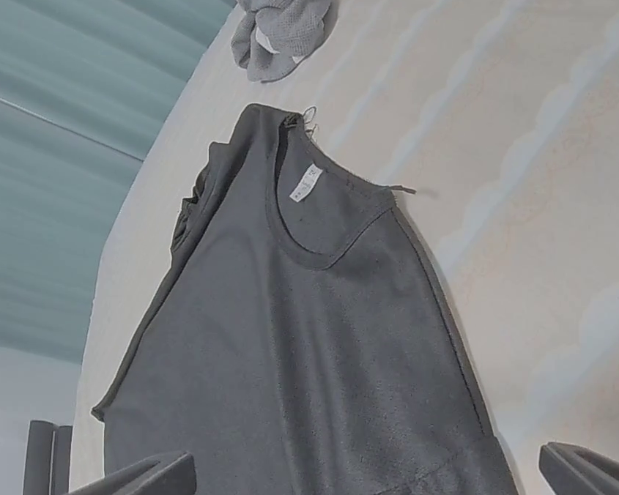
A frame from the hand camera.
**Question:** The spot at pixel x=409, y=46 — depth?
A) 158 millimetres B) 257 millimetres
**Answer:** B

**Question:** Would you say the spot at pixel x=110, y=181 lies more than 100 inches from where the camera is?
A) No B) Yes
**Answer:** A

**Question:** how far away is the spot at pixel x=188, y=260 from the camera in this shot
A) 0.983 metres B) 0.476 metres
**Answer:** B

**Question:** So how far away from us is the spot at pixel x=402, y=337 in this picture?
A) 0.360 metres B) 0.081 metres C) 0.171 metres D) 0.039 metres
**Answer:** C

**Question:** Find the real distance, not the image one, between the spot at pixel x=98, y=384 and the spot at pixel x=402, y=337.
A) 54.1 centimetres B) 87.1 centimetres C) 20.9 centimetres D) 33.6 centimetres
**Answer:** B

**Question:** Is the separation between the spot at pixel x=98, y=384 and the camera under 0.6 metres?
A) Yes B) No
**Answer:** B

